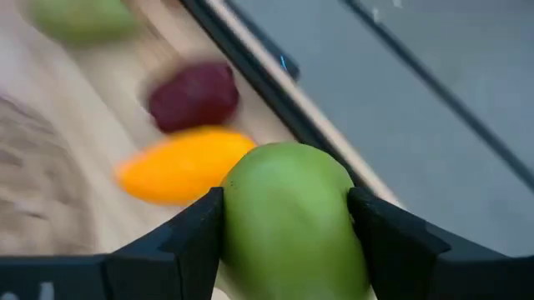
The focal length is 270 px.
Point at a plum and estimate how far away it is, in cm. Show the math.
Location: (193, 101)
Edge pixels: (148, 104), (236, 88)
Apparent span = √((236 - 148)² + (104 - 88)²) = 89 px
Real span ≈ 7.5 cm
Distance from the camera = focal length · real span / apparent span = 270 · 7.5 / 89 = 22.8 cm
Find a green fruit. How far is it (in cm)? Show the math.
Location: (294, 254)
Edge pixels: (225, 221), (350, 221)
Apparent span = 350 - 225 = 125 px
Real span ≈ 4.2 cm
Distance from the camera = focal length · real span / apparent span = 270 · 4.2 / 125 = 9.1 cm
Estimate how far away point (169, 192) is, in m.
0.207
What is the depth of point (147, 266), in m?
0.046
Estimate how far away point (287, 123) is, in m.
0.271
